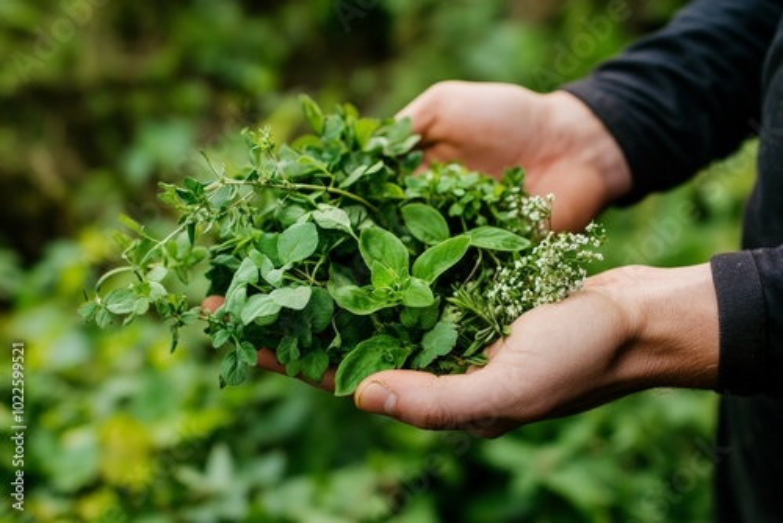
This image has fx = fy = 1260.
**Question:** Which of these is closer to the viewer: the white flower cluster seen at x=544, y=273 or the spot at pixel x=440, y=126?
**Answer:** The white flower cluster seen at x=544, y=273 is closer.

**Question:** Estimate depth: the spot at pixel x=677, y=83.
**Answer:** It's 693 mm away.

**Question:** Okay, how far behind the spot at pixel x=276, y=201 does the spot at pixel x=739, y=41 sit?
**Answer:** About 97 mm.

